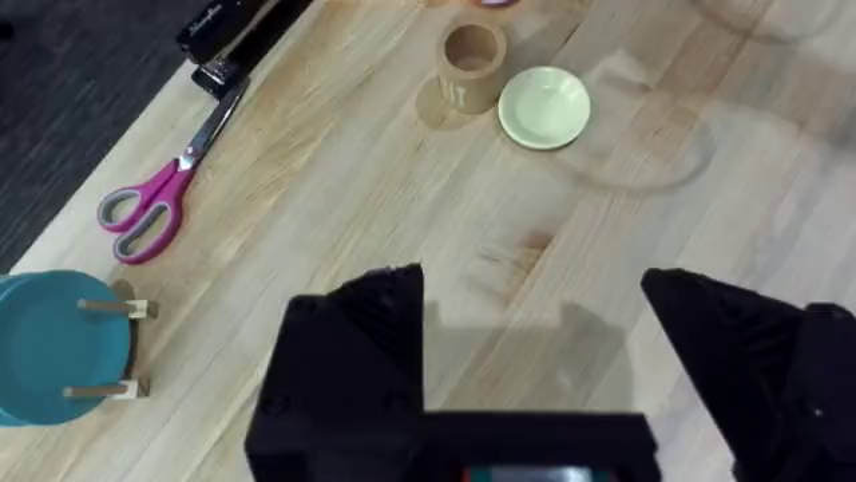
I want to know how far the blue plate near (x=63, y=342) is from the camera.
Its depth is about 37.0 centimeters.
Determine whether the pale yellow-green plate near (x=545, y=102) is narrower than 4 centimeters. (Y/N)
N
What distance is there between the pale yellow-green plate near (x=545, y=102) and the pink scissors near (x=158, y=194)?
Estimated: 36.4 centimeters.
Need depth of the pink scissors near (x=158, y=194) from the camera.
Around 45.2 centimeters.
